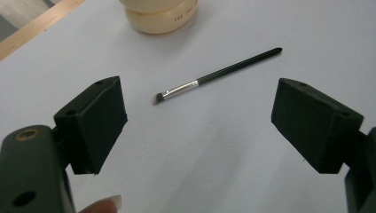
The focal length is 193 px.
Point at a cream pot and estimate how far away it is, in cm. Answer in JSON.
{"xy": [158, 15], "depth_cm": 23.4}
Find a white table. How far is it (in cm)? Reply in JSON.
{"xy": [222, 146], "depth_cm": 17.6}
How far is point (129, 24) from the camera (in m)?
0.29
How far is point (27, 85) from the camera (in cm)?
25.8
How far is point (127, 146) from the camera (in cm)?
19.2
